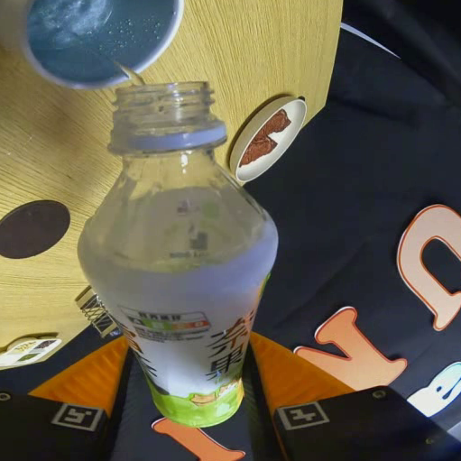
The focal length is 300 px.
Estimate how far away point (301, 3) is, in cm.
30.3
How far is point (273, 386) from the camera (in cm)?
8.8
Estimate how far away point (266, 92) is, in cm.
44.7
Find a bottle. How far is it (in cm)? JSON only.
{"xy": [179, 234], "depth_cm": 7.4}
